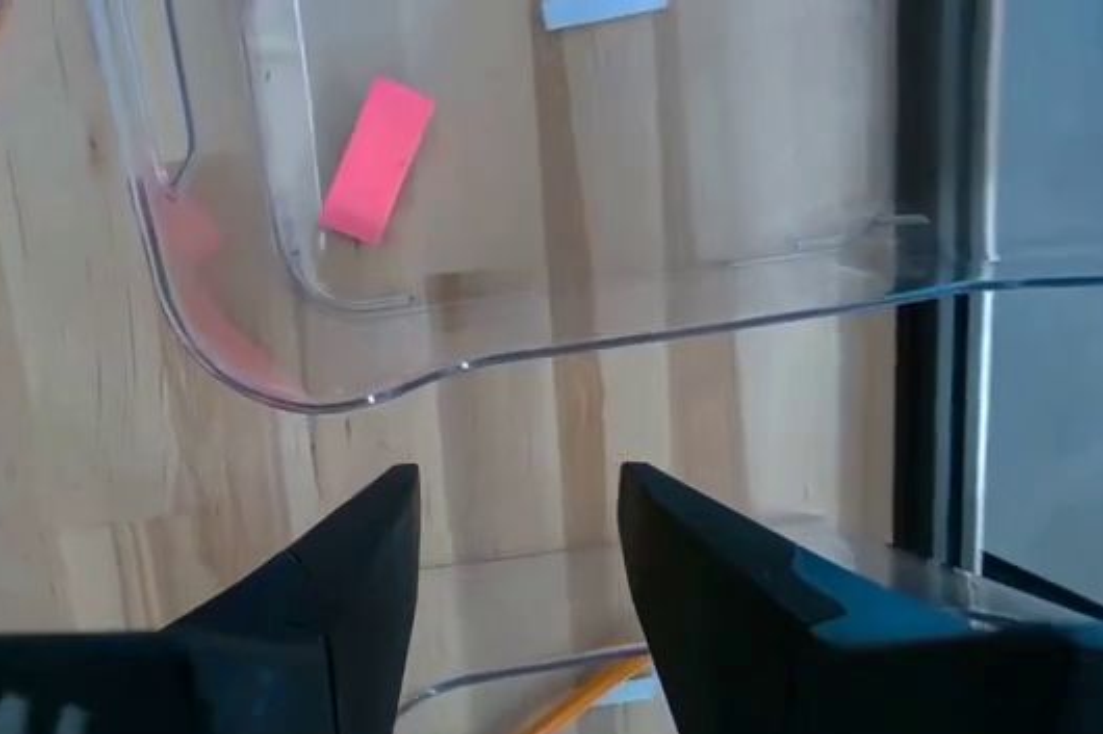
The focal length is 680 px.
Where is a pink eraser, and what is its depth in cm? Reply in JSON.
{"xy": [398, 107], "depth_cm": 22.2}
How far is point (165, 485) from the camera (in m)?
0.237
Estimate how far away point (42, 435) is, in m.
0.228
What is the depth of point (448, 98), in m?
0.234
